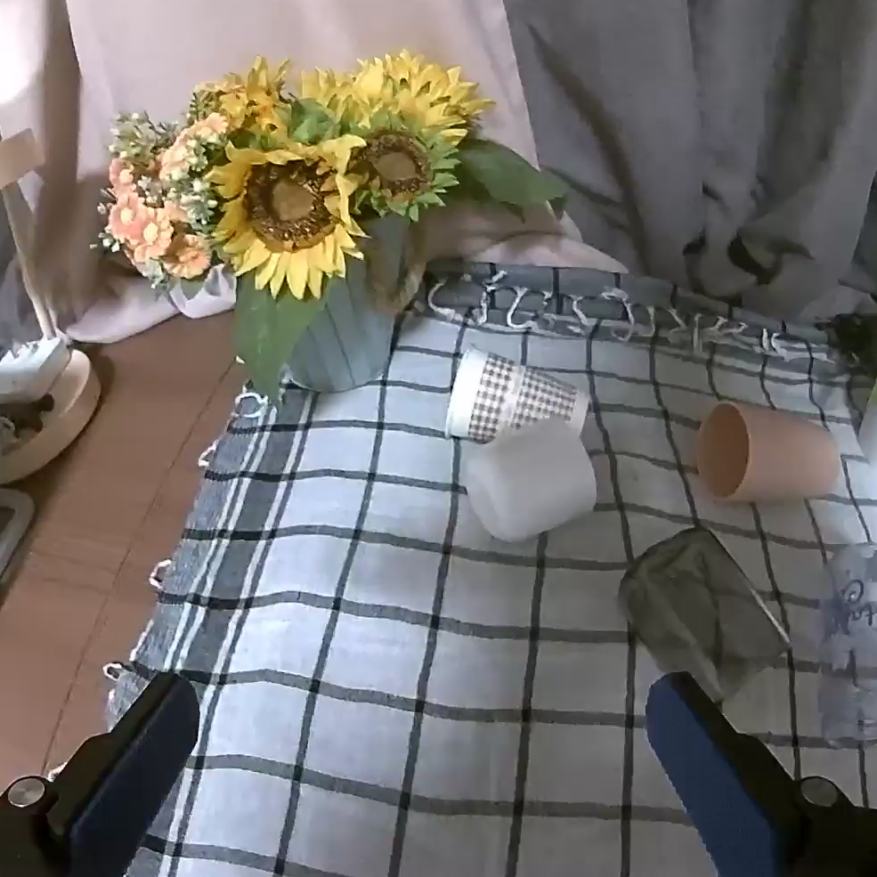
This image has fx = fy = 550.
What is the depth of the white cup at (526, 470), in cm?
34.2
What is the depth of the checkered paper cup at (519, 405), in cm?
38.3
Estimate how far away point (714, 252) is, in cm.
43.1
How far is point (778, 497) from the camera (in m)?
0.350
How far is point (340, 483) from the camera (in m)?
0.393
